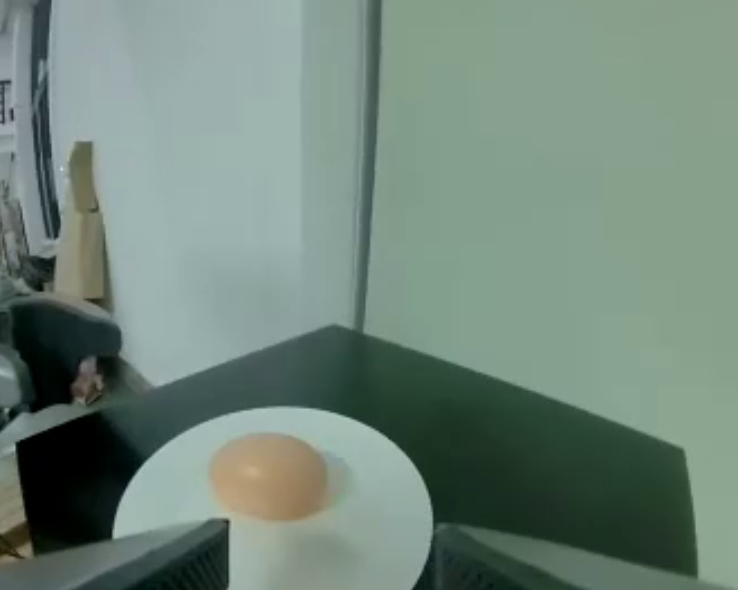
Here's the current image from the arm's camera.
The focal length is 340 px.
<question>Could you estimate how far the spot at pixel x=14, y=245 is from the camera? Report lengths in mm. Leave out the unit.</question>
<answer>3417</answer>
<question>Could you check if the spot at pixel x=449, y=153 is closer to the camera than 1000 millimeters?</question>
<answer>Yes</answer>
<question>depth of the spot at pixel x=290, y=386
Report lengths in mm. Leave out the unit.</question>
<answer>270</answer>
